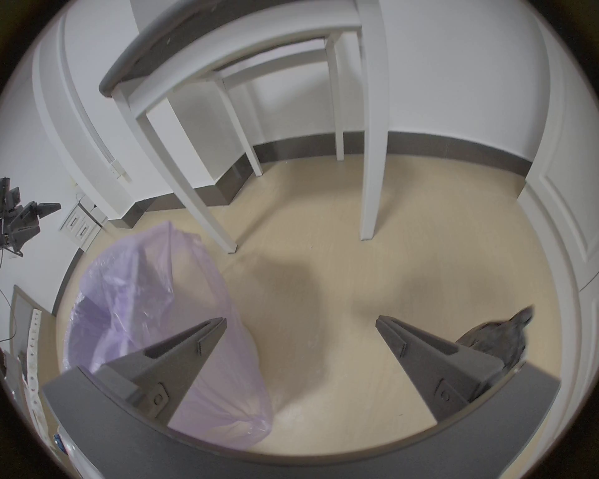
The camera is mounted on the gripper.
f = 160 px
Question: Please report how much more distance separates the camera from the spot at (x=301, y=263) than from the spot at (x=399, y=294). Answer in a sentence.
Answer: Depth difference is 8.7 centimetres.

Question: Camera distance of the spot at (x=316, y=367)? Answer in a sentence.
Answer: The spot at (x=316, y=367) sits about 21.8 centimetres away.

Question: what's the real distance the spot at (x=399, y=294) to the spot at (x=316, y=367)
Tell me briefly.
Answer: Estimated: 19.0 centimetres.

Question: dist the spot at (x=301, y=263) to the spot at (x=296, y=116)? Tell me briefly.
Answer: roughly 52.6 centimetres

Question: Straight-line distance, the spot at (x=283, y=211) to the spot at (x=297, y=287)? Tell me briefly.
Answer: approx 23.4 centimetres

